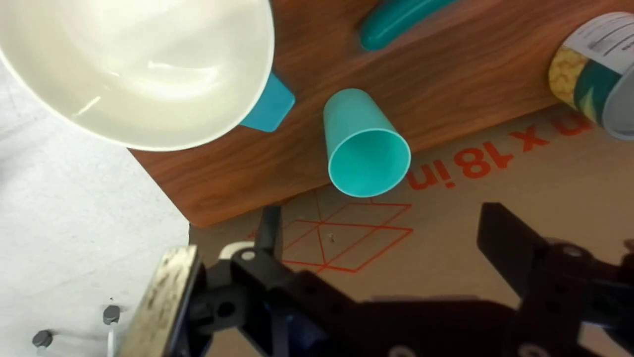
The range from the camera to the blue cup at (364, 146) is 0.240 meters.
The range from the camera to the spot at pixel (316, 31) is 0.229 meters.
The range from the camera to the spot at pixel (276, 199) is 0.311 meters.
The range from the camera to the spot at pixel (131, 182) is 1.207 meters.
